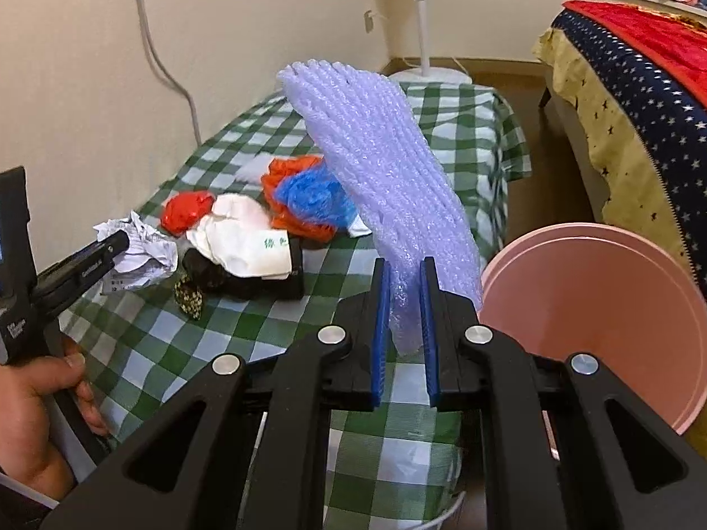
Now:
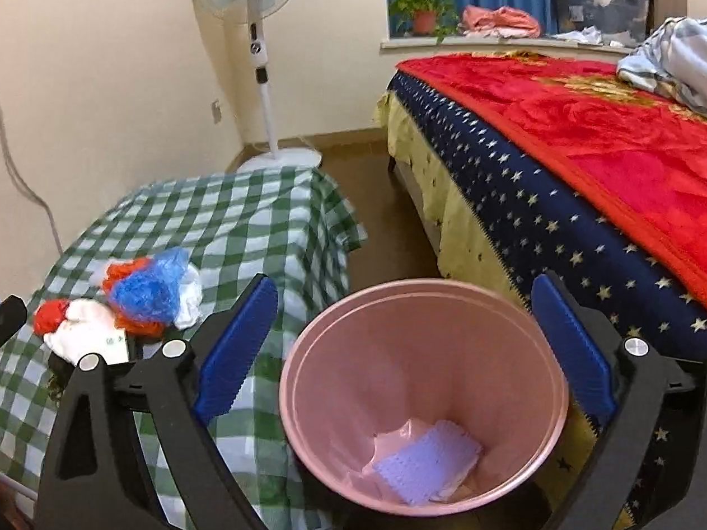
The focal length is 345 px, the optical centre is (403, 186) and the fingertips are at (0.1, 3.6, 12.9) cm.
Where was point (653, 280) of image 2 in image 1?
out of view
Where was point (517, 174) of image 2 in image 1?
out of view
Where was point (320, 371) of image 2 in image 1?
[502, 298]
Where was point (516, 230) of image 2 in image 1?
[705, 199]
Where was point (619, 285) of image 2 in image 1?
out of view
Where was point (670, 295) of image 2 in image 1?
out of view
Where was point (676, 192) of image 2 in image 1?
out of view
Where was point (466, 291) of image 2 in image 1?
[642, 247]
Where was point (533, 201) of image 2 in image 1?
out of view
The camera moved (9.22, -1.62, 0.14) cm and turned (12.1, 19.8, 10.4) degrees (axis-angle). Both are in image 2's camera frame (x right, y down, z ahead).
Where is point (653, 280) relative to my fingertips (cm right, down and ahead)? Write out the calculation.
In image 1: out of view, so can't triangulate
Depth by eye ≈ 17.2 cm
Right of the camera ≈ 16.0 cm
Down from the camera ≈ 6.0 cm
Offset = (right, down, depth) − fingertips = (16.0, 6.0, 17.2) − (0.1, 3.6, 12.9) = (15.9, 2.4, 4.3) cm
Between the fingers? no
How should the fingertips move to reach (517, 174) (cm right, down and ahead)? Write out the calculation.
In image 1: out of view, so can't triangulate
Depth by eye ≈ 34.0 cm
Right of the camera ≈ 11.7 cm
Down from the camera ≈ -1.3 cm
Offset = (right, down, depth) − fingertips = (11.7, -1.3, 34.0) − (0.1, 3.6, 12.9) = (11.6, -4.9, 21.1) cm
Between the fingers? no
